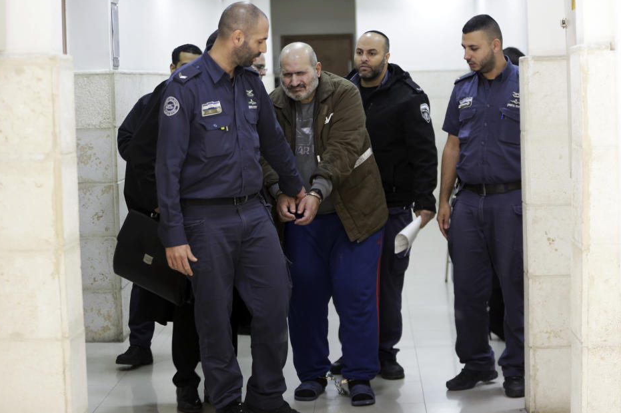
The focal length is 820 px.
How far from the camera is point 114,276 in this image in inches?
184

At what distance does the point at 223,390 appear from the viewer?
10.7ft

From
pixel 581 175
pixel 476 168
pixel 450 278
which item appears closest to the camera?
pixel 581 175

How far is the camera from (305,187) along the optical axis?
12.1 ft

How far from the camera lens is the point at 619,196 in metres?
2.51

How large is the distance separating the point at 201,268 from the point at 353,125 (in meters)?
0.96

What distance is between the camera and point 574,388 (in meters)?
2.73

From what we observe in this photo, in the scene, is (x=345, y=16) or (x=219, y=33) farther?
(x=345, y=16)

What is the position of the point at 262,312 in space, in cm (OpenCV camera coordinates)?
(-19, 42, 327)

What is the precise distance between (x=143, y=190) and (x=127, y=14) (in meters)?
1.94

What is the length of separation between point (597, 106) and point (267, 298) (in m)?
1.46

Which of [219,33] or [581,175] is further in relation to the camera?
[219,33]

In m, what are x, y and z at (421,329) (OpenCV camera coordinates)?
(0.65, 0.73, 4.84)

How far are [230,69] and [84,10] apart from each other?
1.80 meters

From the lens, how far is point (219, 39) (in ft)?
10.4

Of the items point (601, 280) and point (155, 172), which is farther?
point (155, 172)

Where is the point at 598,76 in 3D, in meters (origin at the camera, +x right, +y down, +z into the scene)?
(0.88, -0.40, 2.50)

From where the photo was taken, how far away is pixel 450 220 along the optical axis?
3.88 metres

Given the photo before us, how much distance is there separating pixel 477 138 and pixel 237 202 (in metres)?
1.21

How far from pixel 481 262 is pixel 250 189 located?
3.98 ft

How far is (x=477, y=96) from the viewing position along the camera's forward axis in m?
3.75

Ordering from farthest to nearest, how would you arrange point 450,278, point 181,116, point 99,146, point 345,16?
point 345,16 → point 450,278 → point 99,146 → point 181,116

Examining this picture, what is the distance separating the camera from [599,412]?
263 cm
